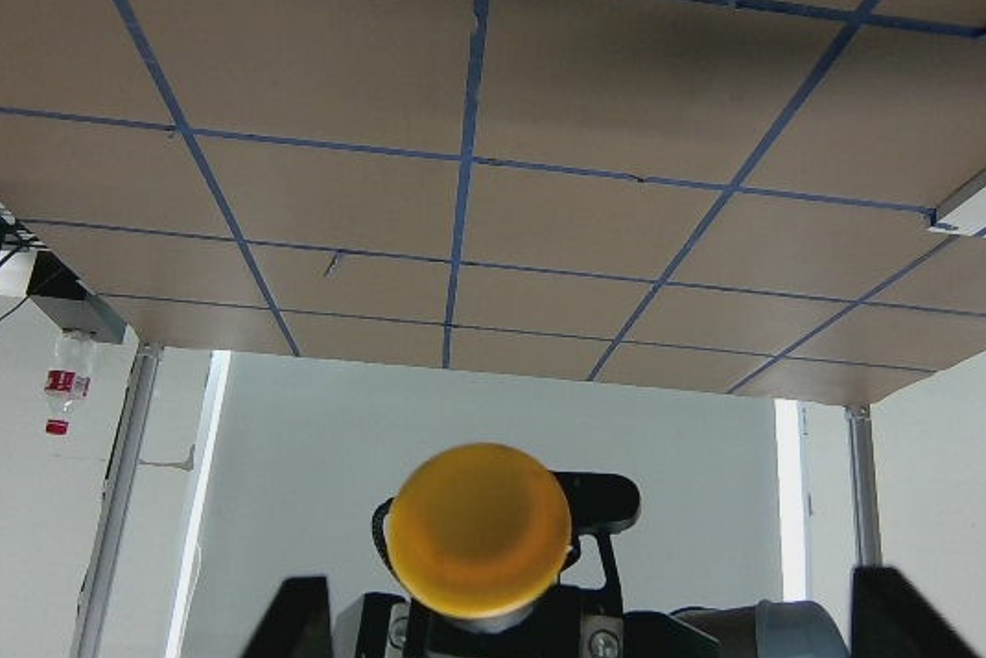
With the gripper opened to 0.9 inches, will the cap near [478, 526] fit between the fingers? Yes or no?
no
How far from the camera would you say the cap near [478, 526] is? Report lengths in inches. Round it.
7
